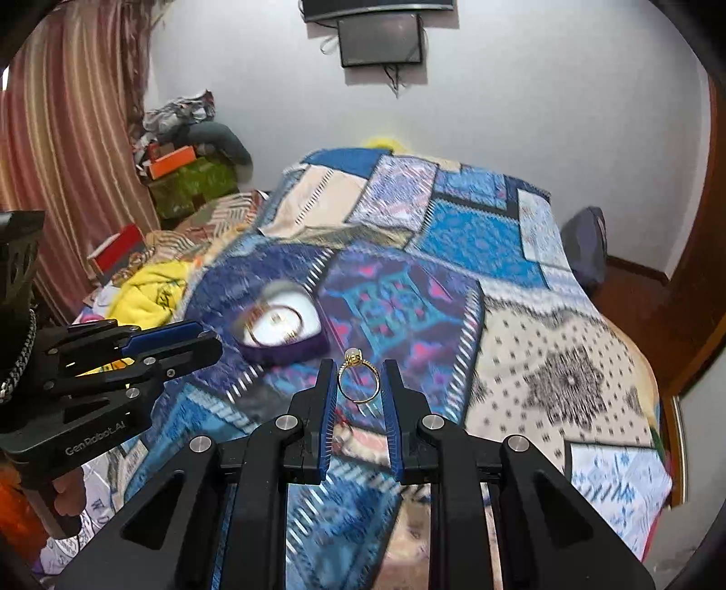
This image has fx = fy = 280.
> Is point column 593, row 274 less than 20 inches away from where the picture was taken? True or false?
false
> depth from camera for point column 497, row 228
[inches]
22.5 inches
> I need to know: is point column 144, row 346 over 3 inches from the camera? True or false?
true
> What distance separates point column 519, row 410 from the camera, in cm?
21.3 centimeters
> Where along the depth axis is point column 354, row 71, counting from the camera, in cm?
107.2 centimeters
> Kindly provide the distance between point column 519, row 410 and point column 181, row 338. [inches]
11.1 inches
